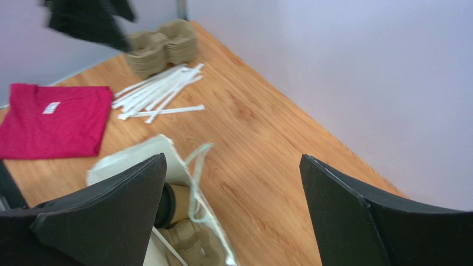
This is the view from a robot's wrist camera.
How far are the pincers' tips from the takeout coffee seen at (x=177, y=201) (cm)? Around 34.0 cm to the takeout coffee seen at (x=177, y=201).
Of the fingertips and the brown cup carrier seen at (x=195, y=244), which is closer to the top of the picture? The fingertips are closer to the top edge than the brown cup carrier seen at (x=195, y=244).
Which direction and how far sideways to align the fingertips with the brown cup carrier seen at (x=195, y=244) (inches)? Approximately 3.3 in left.
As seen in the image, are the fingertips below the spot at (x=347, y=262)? No.
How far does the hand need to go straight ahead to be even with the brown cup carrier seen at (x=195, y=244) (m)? I'd say 0.060 m.
